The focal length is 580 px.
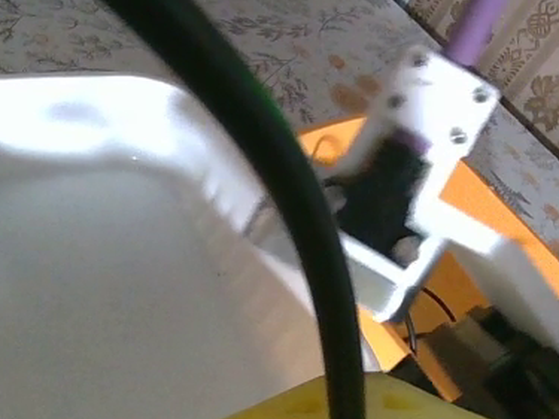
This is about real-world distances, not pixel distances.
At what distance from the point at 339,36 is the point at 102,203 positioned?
0.34 m

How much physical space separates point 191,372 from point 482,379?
20.3 centimetres

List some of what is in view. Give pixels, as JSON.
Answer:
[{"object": "black cable", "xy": [292, 161]}]

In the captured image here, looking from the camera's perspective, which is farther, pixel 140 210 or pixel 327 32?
pixel 327 32

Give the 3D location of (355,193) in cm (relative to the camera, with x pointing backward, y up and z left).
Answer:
(-11.4, 0.3, -1.5)

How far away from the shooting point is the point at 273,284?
313 mm

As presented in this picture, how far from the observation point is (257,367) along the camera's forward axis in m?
0.32

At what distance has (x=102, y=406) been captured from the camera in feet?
0.91

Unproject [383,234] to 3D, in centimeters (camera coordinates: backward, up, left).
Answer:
(-11.5, -0.5, -2.1)

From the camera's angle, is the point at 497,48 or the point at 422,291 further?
the point at 497,48

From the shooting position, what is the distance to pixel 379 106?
0.11 metres

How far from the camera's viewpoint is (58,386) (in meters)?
0.28

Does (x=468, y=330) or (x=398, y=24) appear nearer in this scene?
(x=468, y=330)

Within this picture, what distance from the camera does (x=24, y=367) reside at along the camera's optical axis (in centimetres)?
27.5

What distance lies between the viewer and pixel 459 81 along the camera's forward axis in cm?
10.7

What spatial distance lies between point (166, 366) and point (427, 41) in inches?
20.01

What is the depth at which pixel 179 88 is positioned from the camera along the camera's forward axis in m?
0.34
